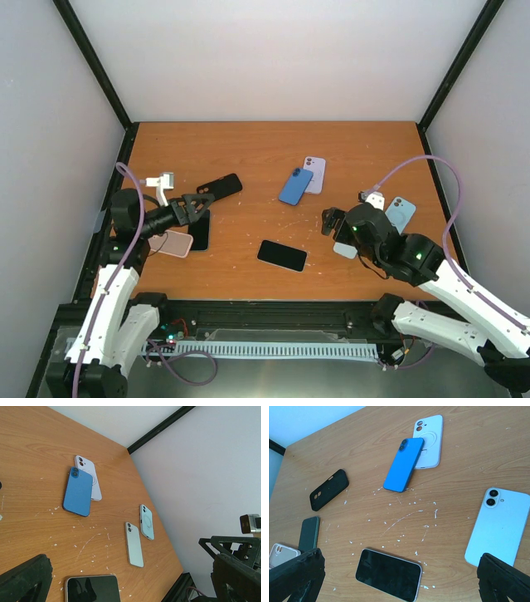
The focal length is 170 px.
depth gap the point at (214, 454) vs the light blue phone at pixel (133, 544) = 215 millimeters
the light blue phone at pixel (133, 544) → the point at (39, 521) length = 309 millimeters
the point at (39, 521) vs the point at (192, 429) farther = The point at (192, 429)
